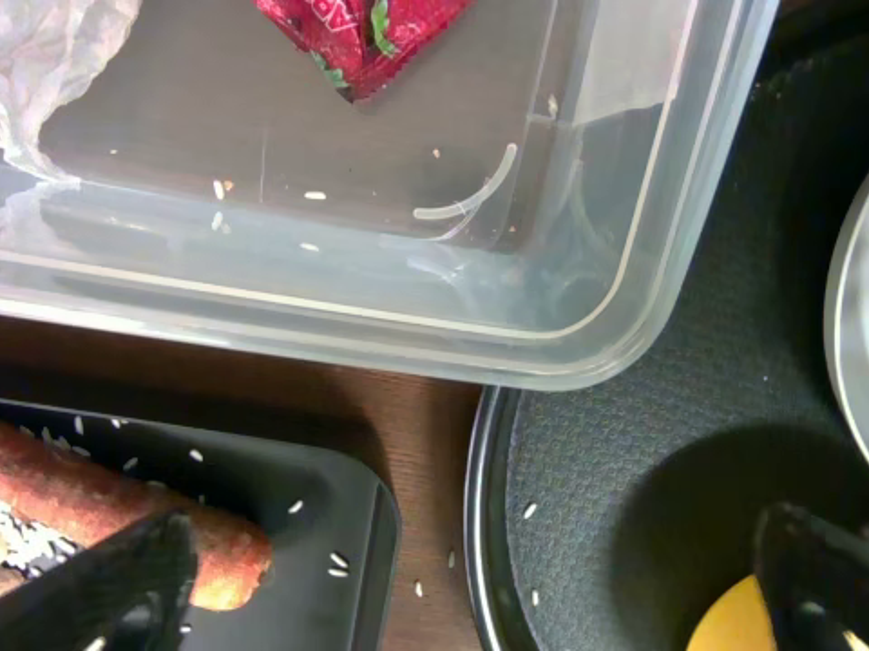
- What would it take, sideways and vertically, for the arm to point at the red wrapper?
A: left: 3.2 cm, down: 7.3 cm
B: right: 3.2 cm, up: 7.3 cm
C: right: 3.2 cm, down: 7.3 cm
D: left: 3.2 cm, up: 7.3 cm
- D
- left or right for the white tissue @ (26, 51)
A: left
B: right
- A
- Along the gripper's axis, how far is the red wrapper ahead of the jaws?
A: 11.4 cm
B: 6.2 cm
C: 3.4 cm
- A
- on the wrist cam picture how far up or down is the white tissue @ (26, 51) from where the fingers aim
A: down: 7.0 cm
B: up: 7.0 cm
- B
- Tool tip moves 20 cm along its heading. Still short of the white tissue @ (26, 51) afterwards?
A: Yes
B: No
- B
